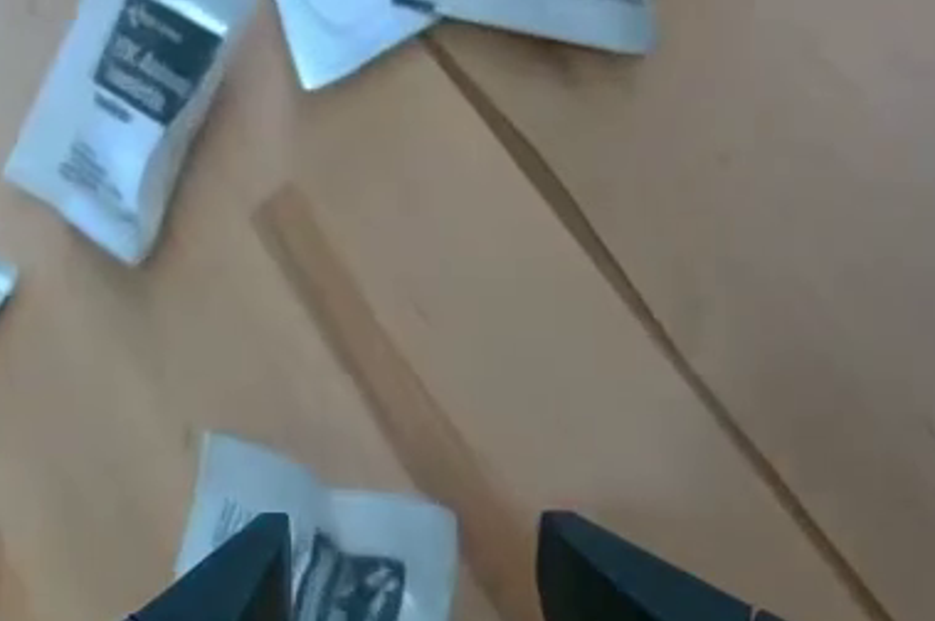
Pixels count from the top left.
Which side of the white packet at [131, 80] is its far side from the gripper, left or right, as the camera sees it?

left

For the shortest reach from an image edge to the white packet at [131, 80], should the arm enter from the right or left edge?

left

